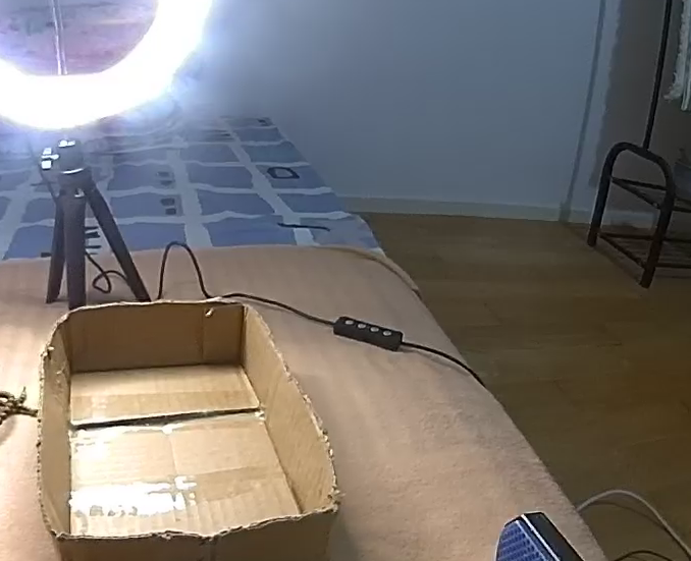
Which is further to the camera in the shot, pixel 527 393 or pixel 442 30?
pixel 442 30

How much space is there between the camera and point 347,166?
1.953 m

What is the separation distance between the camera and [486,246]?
6.316 feet

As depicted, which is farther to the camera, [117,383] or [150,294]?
[150,294]

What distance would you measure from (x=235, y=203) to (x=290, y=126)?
883mm

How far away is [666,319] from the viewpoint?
1615 mm

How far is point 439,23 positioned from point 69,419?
1.739m

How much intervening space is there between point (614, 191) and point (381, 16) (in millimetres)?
1063

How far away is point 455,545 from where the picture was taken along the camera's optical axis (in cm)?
39.7

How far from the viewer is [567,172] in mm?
2195

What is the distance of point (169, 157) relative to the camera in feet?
4.135

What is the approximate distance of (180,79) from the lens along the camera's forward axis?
1.255 metres

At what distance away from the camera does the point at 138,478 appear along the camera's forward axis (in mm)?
403

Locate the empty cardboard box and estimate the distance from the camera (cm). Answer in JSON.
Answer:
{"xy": [184, 537], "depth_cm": 29.5}

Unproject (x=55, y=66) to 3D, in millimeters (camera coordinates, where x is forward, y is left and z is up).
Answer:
(489, 247, 195)

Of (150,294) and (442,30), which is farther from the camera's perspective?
(442,30)

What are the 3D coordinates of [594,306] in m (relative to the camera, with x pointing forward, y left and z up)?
(1.616, -0.683, -0.059)

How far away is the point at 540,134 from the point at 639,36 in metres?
0.586
